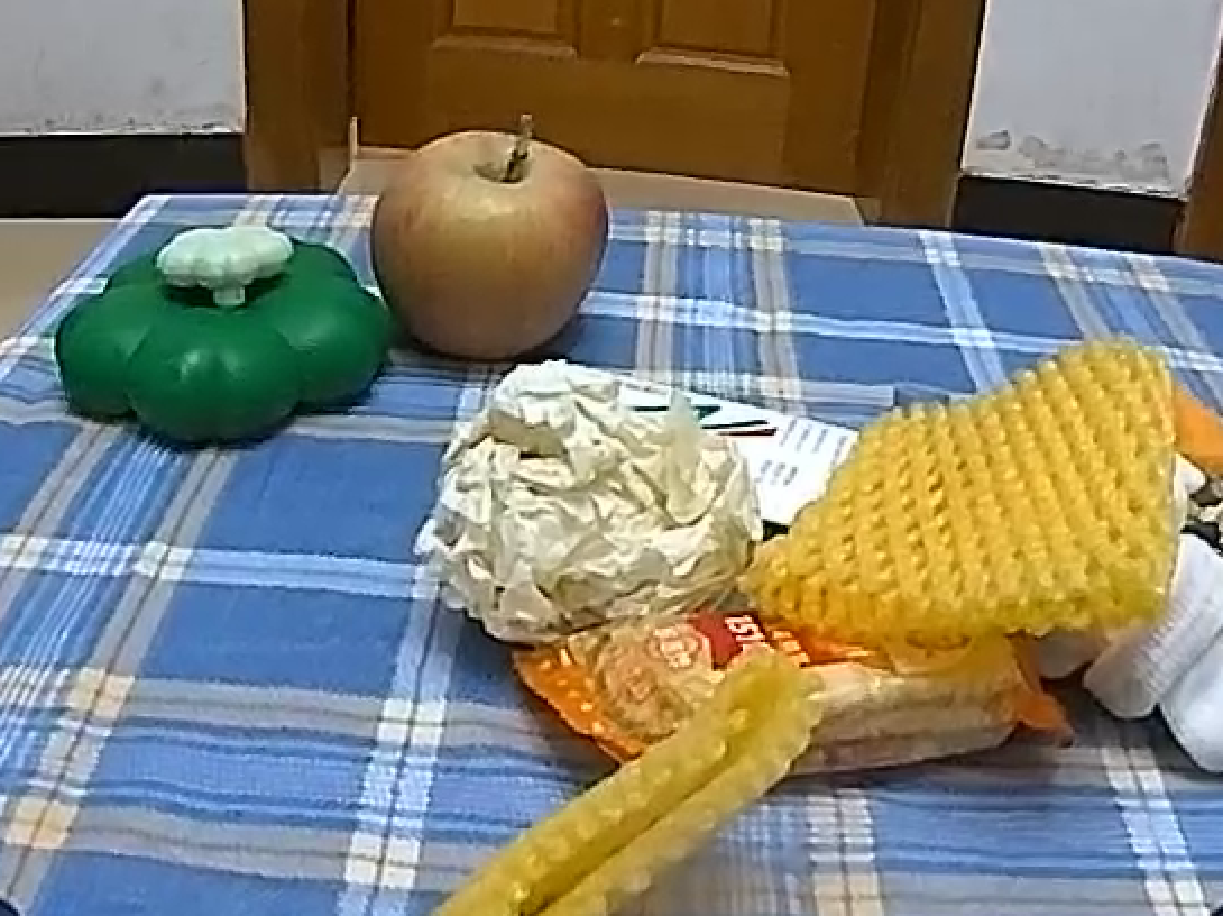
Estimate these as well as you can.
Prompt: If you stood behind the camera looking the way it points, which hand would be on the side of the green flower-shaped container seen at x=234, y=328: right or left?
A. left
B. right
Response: A

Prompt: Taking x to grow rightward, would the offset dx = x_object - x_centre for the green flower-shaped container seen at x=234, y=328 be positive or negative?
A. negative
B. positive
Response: A

